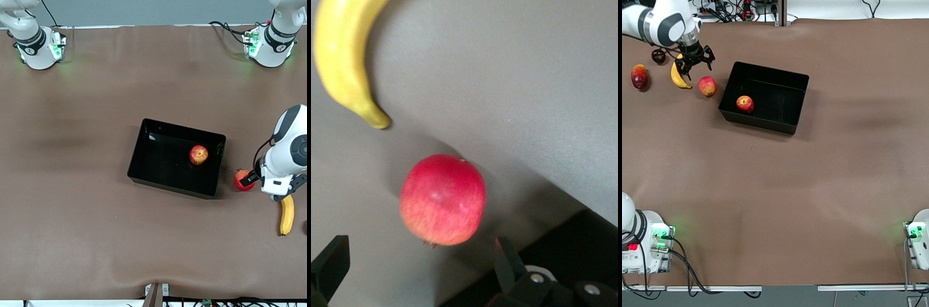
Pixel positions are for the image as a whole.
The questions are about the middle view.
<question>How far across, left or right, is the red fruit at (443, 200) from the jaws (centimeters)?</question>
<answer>1.4 cm right or so.</answer>
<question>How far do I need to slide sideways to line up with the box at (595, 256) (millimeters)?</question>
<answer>138 mm right to line up with the box at (595, 256).</answer>
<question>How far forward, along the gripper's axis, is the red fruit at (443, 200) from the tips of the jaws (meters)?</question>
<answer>About 0.026 m along the axis.</answer>
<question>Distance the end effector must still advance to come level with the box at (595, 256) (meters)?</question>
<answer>About 0.032 m along the axis.</answer>
